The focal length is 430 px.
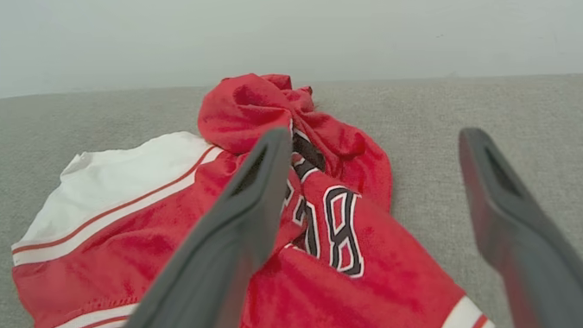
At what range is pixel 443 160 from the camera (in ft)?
1.079

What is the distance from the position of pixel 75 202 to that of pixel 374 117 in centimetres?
26.7

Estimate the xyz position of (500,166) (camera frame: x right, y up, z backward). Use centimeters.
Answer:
(4.5, -0.1, -8.5)

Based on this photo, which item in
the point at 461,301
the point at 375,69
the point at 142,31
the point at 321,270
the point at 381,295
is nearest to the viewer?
the point at 461,301

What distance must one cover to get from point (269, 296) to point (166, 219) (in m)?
0.109

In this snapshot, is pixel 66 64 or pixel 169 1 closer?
pixel 169 1

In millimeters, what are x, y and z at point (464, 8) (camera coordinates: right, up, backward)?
(244, 222, -550)

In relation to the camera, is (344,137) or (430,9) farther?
(430,9)

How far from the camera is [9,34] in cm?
83.6

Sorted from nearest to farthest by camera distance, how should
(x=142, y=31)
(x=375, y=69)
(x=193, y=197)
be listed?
(x=193, y=197) → (x=375, y=69) → (x=142, y=31)

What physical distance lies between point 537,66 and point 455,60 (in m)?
0.124

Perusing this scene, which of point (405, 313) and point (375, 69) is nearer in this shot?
point (405, 313)

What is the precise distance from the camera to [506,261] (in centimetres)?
7.5

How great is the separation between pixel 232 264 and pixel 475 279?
8.48 inches

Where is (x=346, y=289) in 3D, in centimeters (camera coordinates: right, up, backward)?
(3.1, -6.9, -23.8)

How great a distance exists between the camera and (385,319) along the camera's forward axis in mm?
217

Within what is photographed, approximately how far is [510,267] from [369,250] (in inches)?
7.07

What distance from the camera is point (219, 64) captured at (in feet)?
2.402

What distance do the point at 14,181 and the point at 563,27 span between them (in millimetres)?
681

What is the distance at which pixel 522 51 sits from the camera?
56.3cm

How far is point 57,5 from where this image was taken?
757 mm

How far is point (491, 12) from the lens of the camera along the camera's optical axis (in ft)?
1.775

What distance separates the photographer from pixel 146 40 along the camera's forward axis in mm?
747
